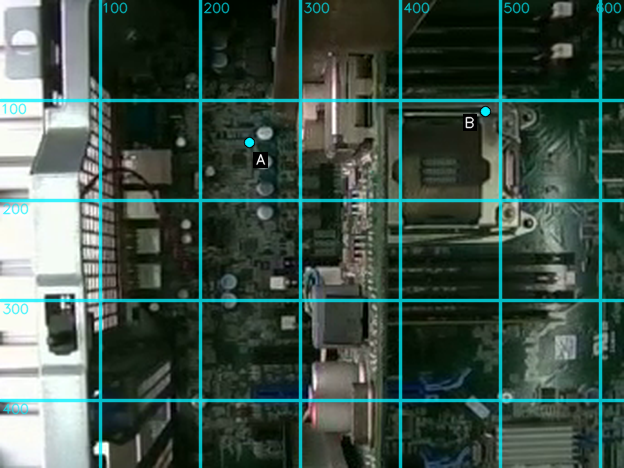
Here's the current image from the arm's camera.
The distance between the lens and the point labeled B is 39 centimetres.
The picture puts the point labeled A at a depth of 38 centimetres.
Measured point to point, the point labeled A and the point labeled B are 12 centimetres apart.
